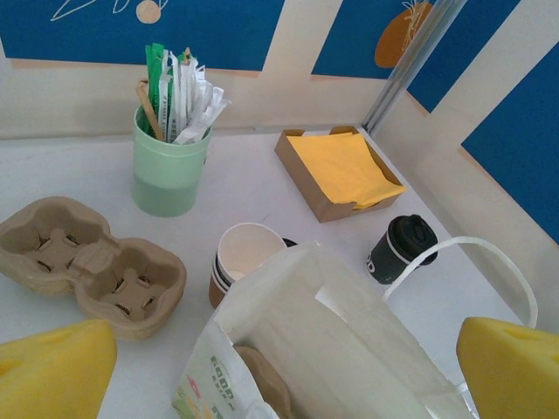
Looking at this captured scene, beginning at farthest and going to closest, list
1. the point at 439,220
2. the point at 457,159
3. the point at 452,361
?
the point at 439,220 → the point at 457,159 → the point at 452,361

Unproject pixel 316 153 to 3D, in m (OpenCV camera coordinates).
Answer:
(0.078, -0.118, 0.730)

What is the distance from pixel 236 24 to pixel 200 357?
0.555m

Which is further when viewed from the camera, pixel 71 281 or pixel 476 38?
pixel 476 38

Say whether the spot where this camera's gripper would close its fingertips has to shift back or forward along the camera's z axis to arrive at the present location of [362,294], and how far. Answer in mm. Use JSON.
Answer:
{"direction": "forward", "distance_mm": 178}

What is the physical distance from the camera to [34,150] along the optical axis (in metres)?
0.551

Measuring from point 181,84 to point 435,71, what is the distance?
64.1 cm

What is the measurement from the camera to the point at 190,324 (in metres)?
0.462

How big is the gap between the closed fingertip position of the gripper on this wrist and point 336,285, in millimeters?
197

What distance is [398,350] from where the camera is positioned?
0.868 ft

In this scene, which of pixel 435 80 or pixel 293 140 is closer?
pixel 293 140

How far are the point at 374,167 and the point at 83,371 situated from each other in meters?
0.751

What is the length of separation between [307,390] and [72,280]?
0.290 m

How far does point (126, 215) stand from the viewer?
53.3 centimetres

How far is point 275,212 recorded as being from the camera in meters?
0.642

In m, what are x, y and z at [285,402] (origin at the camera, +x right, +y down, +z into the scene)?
(0.006, 0.227, 0.399)

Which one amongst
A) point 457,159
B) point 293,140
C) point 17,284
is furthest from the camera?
point 457,159

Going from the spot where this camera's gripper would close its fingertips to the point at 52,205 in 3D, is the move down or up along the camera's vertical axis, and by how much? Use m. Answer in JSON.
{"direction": "up", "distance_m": 0.039}

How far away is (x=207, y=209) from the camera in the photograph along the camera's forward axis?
0.594 m

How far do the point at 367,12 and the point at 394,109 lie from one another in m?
0.302

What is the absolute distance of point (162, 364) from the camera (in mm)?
419

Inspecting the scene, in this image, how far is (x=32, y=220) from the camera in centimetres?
40.3

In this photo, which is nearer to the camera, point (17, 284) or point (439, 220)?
point (17, 284)

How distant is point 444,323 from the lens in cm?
60.8

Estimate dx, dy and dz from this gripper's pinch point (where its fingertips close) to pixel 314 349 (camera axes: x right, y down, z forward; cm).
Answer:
(3.3, 10.9, 25.6)

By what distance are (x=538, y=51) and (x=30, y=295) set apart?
3.040 feet

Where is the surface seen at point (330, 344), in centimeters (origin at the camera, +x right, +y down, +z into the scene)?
(4.8, 12.9, 32.6)
